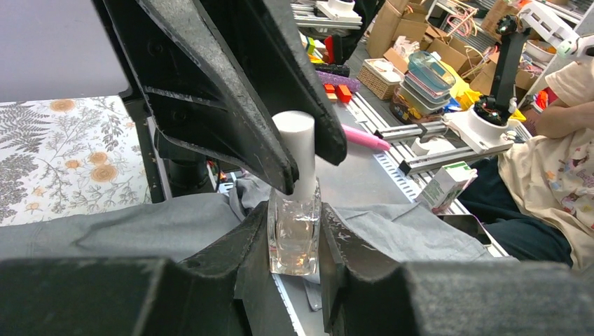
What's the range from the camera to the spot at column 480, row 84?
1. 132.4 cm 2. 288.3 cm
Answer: 2. 288.3 cm
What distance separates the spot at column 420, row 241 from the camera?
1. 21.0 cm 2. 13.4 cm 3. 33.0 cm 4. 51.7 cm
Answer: 4. 51.7 cm
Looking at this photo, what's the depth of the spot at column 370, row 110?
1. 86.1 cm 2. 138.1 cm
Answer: 1. 86.1 cm
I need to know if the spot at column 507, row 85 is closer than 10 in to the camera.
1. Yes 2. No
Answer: 2. No
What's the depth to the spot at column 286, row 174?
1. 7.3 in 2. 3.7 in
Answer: 2. 3.7 in
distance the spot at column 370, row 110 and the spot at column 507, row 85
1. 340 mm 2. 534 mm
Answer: 1. 340 mm
